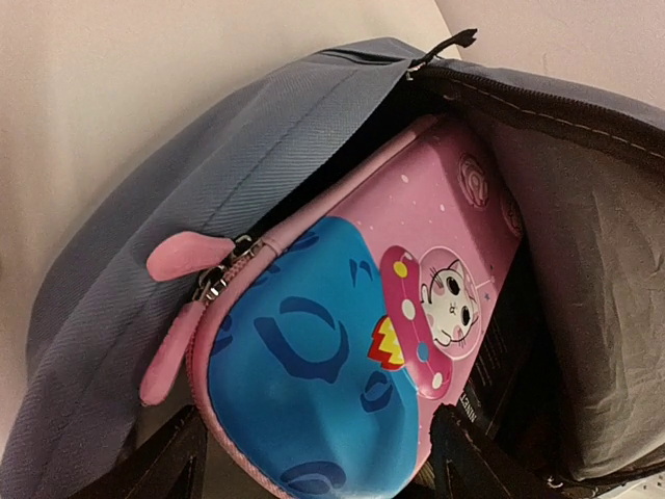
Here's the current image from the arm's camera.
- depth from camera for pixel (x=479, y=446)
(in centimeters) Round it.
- Along the camera's viewing axis, pixel (x=479, y=446) is 7 centimeters out.
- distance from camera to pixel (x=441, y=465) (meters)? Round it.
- Relative to the camera, pixel (x=441, y=465) sits at a depth of 0.08 meters.
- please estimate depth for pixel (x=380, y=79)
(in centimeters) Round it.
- The distance between the lens and pixel (x=380, y=79) is 13 centimeters.
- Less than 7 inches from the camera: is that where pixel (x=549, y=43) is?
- no
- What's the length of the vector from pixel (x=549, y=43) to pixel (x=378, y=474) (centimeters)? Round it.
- Measured in 3D, the distance from pixel (x=549, y=43) to pixel (x=378, y=474) is 54 centimeters.
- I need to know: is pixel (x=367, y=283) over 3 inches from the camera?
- yes
